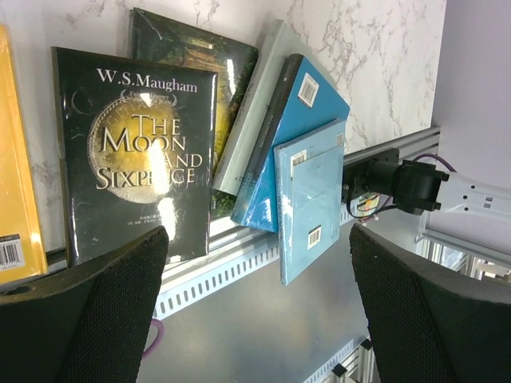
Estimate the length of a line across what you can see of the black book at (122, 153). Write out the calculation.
True size ≈ 14.7 cm
Edges: (61, 156), (212, 149)
Size in pixels = √((212 - 61)² + (156 - 149)²) = 151 px
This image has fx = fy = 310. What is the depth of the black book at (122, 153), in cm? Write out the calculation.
Distance from the camera = focal length × true size / size in pixels = 310 × 14.7 / 151 = 30.2 cm
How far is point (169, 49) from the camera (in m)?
0.32
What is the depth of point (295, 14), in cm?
42.3
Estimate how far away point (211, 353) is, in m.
0.48
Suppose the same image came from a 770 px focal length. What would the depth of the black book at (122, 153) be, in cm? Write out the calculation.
Distance from the camera = focal length × true size / size in pixels = 770 × 14.7 / 151 = 75.0 cm
